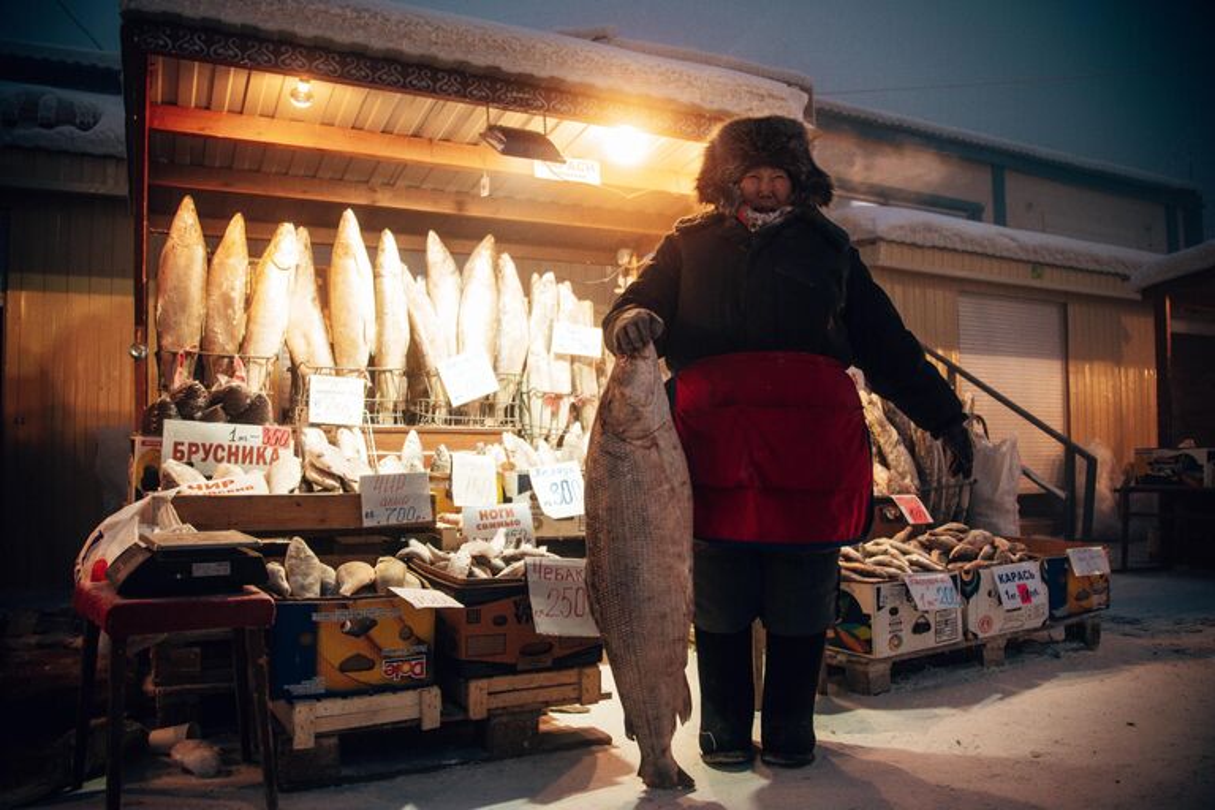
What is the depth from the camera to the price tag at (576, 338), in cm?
614.5
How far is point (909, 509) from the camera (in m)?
5.488
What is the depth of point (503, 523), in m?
4.578
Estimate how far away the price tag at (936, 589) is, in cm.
446.5
